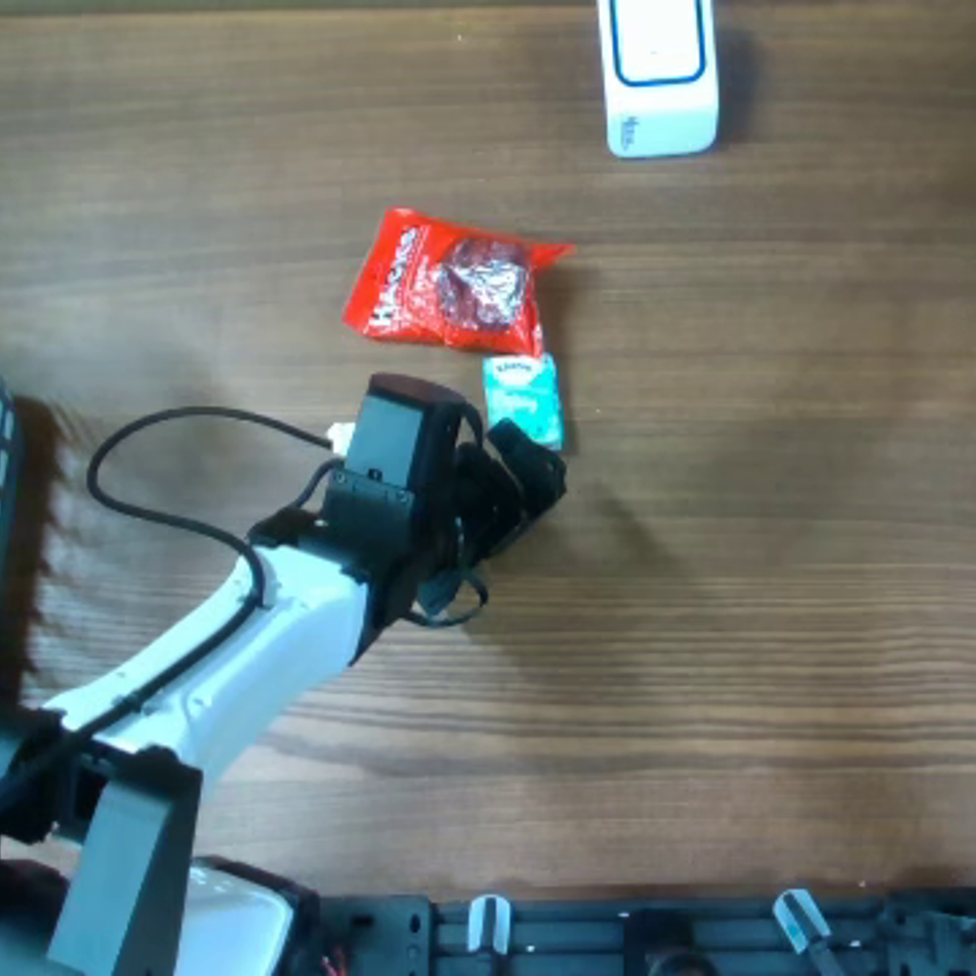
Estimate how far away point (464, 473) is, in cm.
80.0
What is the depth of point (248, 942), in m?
0.638
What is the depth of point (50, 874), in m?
0.498
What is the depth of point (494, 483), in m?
0.792
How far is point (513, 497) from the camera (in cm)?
78.8
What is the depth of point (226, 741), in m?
0.511
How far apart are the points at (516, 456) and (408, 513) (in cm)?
13.9
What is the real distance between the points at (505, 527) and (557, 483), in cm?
4.3
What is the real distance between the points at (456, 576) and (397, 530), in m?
0.131
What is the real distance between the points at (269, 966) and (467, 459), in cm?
31.9
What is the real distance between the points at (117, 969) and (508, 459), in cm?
43.8
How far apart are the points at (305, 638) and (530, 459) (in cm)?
26.3
